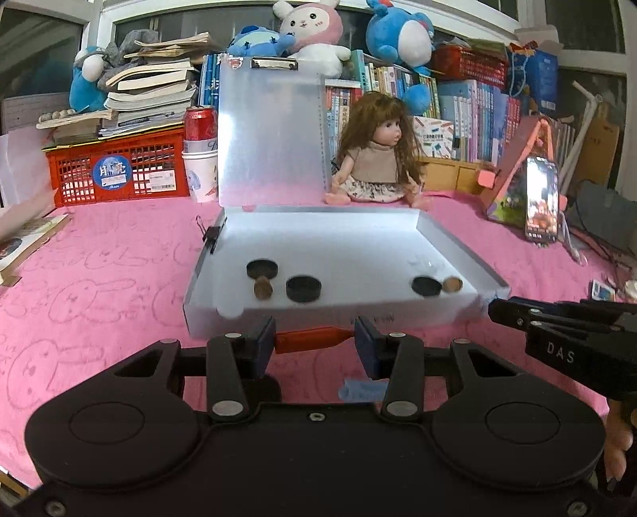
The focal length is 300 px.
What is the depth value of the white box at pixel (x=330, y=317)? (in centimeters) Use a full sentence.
The range from the camera to the white box at pixel (x=330, y=317) is 22.4 centimeters.
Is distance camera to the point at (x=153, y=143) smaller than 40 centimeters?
no
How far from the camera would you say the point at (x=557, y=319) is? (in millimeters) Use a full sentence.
The point at (x=557, y=319) is at a depth of 128 millimeters.
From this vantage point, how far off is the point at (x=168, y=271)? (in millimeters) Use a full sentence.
The range from the camera to the point at (x=168, y=271) is 305 millimeters.
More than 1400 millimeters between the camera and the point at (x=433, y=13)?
no
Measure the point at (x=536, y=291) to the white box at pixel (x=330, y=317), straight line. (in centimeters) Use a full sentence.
The actual distance between the point at (x=536, y=291) and the white box at pixel (x=330, y=317) is close to 29.0 centimeters.
